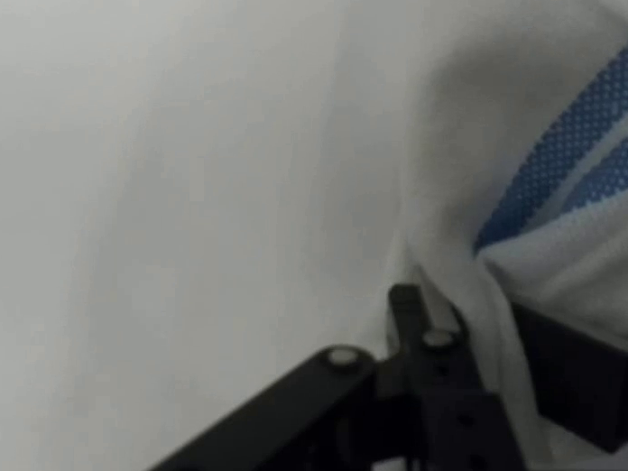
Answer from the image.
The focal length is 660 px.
Prompt: which of the point at (457, 222) and the point at (367, 189) does the camera see from farther away
Response: point at (367, 189)

Prompt: which of the point at (150, 283) and the point at (502, 303) does the camera see from farther away
Response: point at (150, 283)

Prompt: which of the point at (444, 250) and the point at (36, 237) does the camera see from farther away
Response: point at (36, 237)

Prompt: what is distance of the point at (238, 188) to the camera
Report lengths in cm. Leave out the unit.
Response: 20.1

